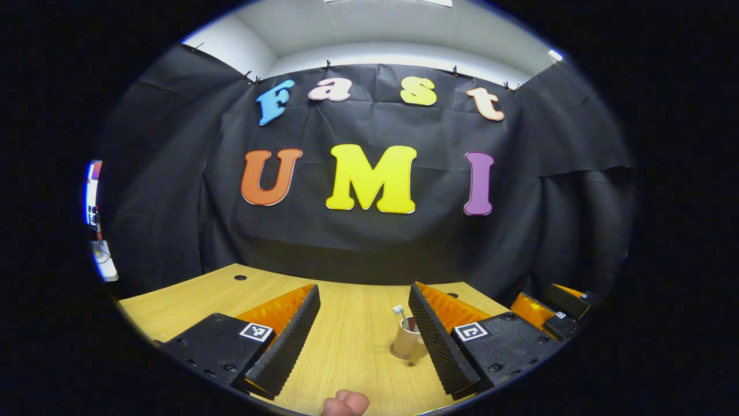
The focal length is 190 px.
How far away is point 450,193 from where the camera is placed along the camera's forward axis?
0.52m

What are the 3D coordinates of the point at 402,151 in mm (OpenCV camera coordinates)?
(103, -201, 502)

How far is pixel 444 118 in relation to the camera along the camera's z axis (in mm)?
494

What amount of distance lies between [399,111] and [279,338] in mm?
624

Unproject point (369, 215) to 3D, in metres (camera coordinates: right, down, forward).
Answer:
(0.007, 0.011, 0.517)

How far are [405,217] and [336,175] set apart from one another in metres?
0.24

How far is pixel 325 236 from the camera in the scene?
0.51 meters

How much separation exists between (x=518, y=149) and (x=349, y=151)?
0.60m

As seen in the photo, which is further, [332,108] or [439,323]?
[332,108]

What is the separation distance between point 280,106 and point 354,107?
27.2cm

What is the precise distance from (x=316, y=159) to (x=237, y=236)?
1.285ft

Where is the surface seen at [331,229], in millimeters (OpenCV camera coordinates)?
(-102, 54, 509)

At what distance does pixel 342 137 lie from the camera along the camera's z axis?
0.50m

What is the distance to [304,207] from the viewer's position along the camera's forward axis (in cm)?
50.3

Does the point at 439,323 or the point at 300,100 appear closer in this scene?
the point at 439,323

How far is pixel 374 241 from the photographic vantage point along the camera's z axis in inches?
20.49

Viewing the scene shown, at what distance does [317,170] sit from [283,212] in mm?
173

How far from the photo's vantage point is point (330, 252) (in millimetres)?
520

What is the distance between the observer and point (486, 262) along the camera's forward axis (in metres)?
0.53

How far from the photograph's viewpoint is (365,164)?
1.662ft

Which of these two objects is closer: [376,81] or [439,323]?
[439,323]
